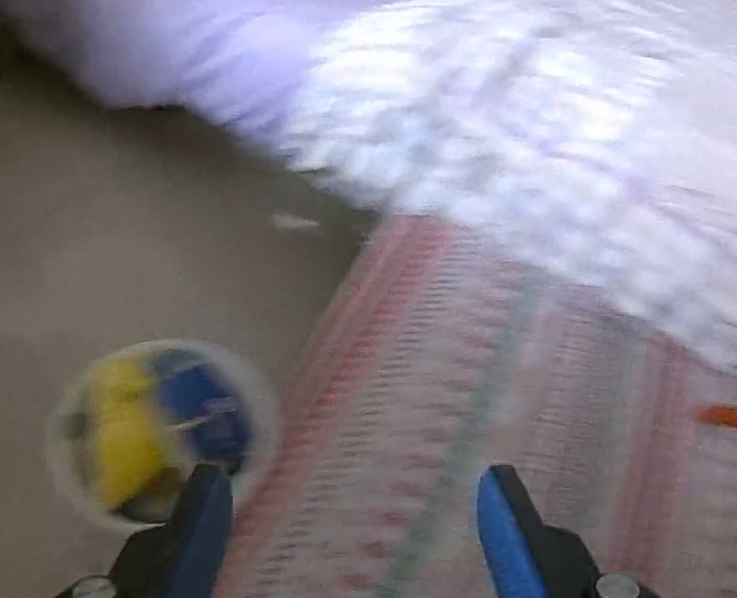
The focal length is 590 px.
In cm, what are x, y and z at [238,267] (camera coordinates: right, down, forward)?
(-22.2, -5.6, 98.4)

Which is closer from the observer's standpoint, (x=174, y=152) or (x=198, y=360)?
(x=198, y=360)

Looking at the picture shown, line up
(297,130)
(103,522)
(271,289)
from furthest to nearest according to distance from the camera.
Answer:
(271,289) > (297,130) > (103,522)

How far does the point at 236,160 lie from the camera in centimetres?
118.7

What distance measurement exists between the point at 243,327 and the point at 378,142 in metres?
0.41

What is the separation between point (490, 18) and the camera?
25.91 inches

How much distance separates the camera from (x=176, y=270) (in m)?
0.96

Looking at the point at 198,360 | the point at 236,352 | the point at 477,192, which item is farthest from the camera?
the point at 236,352

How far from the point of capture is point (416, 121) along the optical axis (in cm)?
60.2

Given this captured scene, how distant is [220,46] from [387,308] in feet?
1.78

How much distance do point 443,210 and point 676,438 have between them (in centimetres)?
34.4

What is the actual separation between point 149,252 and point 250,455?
655 mm

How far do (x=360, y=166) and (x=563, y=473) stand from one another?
1.314ft

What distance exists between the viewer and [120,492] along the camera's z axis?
0.42 metres

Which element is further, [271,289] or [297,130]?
[271,289]

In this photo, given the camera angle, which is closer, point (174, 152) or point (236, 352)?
point (236, 352)

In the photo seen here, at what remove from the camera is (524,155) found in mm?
593

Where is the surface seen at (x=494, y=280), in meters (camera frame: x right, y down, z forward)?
(0.129, -0.020, 0.592)

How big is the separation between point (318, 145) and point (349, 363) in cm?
29.8

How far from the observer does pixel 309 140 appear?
0.68 metres

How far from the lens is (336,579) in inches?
14.52

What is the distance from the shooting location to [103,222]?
1.01 m

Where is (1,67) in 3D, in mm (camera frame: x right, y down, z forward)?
(-1090, -715, 1403)
